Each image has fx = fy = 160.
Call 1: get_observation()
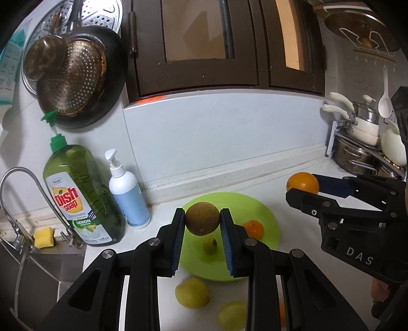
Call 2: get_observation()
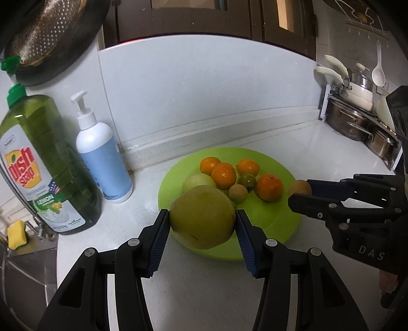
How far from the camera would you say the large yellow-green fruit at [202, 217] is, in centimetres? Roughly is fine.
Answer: approximately 10 cm
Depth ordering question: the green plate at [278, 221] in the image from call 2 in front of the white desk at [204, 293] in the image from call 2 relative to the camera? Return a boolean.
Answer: false
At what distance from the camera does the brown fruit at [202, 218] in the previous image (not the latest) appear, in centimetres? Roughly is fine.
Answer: approximately 11 cm
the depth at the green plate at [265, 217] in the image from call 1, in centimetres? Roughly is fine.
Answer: approximately 31 cm
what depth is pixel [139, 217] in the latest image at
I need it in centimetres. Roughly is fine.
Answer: approximately 22 cm
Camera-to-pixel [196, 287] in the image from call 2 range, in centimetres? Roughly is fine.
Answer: approximately 14 cm
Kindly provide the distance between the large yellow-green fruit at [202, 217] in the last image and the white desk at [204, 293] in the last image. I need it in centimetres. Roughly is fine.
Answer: approximately 11 cm
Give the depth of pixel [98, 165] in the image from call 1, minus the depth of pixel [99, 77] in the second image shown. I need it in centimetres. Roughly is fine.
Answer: 13 cm
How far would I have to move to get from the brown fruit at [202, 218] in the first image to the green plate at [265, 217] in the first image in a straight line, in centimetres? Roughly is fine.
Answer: approximately 25 cm
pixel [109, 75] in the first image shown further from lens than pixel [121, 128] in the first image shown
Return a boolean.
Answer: false
